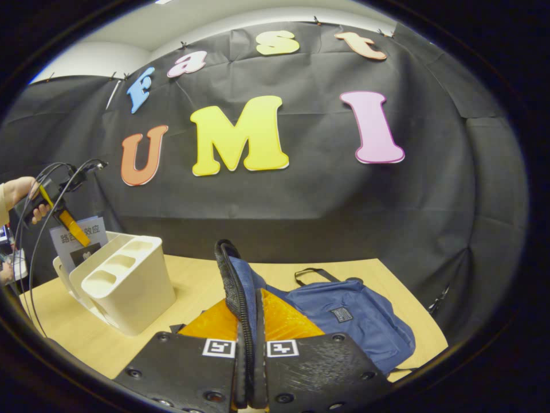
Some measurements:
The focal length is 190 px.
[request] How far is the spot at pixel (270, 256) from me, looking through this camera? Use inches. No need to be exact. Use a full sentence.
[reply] Seen from the camera, the spot at pixel (270, 256) lies at a depth of 26 inches.
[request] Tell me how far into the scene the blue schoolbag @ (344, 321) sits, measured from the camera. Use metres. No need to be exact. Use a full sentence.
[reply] The blue schoolbag @ (344, 321) lies at roughly 0.28 metres from the camera.
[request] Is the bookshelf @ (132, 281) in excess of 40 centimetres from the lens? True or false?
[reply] false
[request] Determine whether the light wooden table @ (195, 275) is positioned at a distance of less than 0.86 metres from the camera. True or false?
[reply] true
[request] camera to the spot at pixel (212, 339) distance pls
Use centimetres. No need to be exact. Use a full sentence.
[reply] From the viewpoint of this photo, the spot at pixel (212, 339) is 6 centimetres away.
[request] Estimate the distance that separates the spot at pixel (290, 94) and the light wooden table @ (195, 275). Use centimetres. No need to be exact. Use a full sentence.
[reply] The direct distance between the spot at pixel (290, 94) and the light wooden table @ (195, 275) works out to 80 centimetres.
